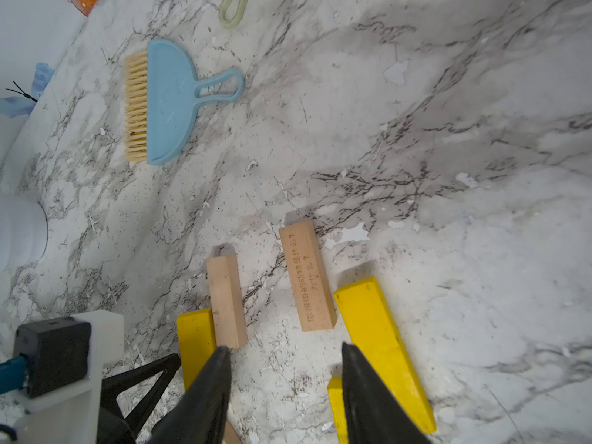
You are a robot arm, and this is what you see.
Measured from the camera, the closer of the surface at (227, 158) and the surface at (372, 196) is the surface at (372, 196).
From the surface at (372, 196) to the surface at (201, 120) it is 17.7 cm.
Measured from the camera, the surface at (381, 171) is 18.0 cm away.
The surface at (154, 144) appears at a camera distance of 25.5 cm.
